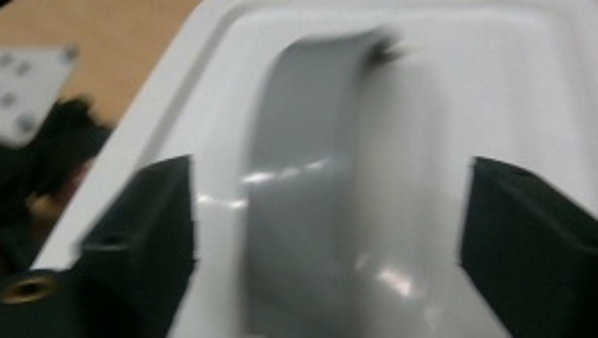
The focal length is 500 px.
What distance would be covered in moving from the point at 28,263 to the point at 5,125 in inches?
2.78

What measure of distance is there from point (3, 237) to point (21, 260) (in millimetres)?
13

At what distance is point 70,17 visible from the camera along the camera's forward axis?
501mm

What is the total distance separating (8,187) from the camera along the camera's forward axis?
222 millimetres

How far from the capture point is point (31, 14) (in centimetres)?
51.7

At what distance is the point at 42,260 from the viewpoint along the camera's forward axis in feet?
0.717

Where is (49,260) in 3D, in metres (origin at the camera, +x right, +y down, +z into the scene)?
(-0.112, 0.041, 0.219)

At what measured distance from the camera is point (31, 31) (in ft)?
1.619

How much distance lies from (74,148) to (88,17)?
0.286 meters

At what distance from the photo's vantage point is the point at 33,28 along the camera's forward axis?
0.498 meters

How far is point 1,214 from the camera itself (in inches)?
8.49

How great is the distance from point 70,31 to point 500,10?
389 millimetres

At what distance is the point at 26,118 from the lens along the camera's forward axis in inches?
7.14

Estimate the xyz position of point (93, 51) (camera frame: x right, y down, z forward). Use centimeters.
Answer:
(-19.0, -10.8, 45.3)

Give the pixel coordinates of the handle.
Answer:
[311,231]
